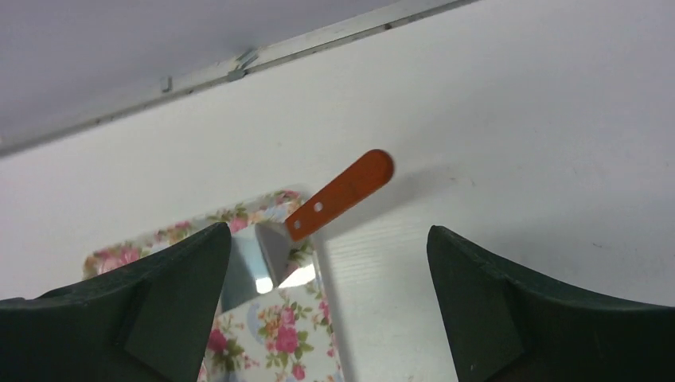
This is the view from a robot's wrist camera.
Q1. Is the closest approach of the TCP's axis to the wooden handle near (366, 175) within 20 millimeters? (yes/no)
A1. no

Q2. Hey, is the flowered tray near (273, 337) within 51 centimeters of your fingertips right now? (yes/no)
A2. yes

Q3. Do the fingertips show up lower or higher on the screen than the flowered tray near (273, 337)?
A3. higher

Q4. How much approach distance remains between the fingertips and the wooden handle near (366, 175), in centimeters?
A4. approximately 7.9 centimeters

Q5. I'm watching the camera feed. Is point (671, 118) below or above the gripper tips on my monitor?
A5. above

